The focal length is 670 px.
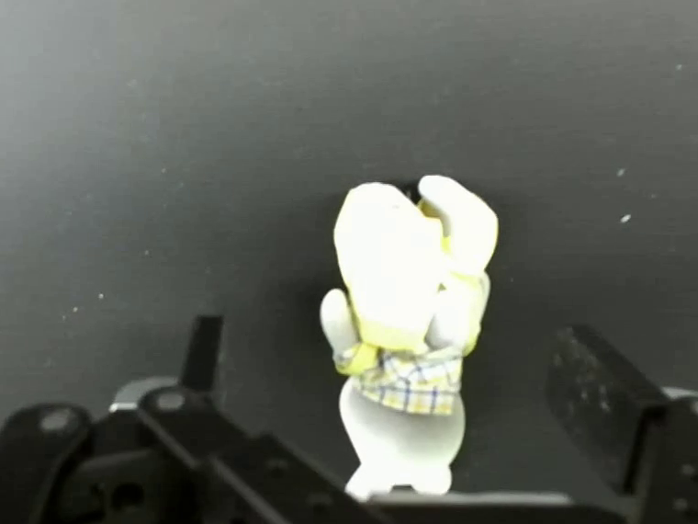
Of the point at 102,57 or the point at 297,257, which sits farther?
the point at 297,257

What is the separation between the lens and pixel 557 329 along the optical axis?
207mm

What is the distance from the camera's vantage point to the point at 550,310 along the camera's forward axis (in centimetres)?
20.5

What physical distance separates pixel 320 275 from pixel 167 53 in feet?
0.24

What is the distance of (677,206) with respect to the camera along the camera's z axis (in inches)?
7.76

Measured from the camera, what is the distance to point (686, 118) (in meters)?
0.19

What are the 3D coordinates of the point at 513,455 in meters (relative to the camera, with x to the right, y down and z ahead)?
(0.052, 0.062, 0.222)

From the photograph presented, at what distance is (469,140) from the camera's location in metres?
0.18

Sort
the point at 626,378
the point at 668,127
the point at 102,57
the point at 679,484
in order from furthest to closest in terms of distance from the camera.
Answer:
the point at 668,127, the point at 102,57, the point at 626,378, the point at 679,484

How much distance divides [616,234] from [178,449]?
0.14 m

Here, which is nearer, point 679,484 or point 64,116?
point 679,484

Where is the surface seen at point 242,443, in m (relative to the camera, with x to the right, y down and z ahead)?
(-0.016, 0.027, 0.097)

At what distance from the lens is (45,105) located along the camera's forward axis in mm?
168

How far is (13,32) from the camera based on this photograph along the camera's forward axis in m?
0.16

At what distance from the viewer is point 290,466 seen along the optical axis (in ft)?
0.30

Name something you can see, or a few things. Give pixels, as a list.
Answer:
- checked band [417, 385]

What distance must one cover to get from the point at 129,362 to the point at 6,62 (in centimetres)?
9.0

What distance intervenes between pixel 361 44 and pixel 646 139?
3.14 inches
